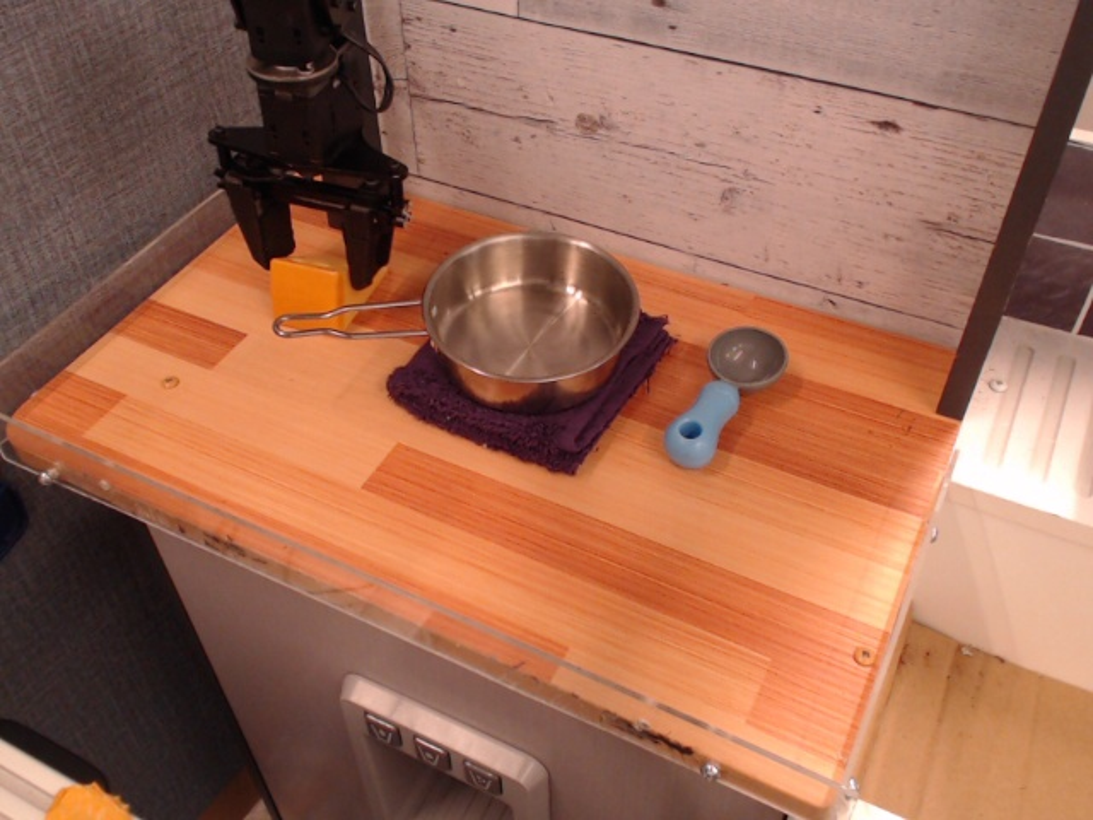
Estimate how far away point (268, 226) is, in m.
0.52
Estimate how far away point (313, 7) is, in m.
0.44
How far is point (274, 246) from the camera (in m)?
0.53
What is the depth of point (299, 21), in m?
0.43
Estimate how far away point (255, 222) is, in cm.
51.0
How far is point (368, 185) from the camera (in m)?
0.49
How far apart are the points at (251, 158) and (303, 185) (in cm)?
3.0
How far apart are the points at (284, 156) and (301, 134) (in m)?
0.02
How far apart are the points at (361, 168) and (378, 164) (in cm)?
0.8
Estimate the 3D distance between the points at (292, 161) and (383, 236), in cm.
5.9
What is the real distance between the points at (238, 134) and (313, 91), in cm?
6.4
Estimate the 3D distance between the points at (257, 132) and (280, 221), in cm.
4.9
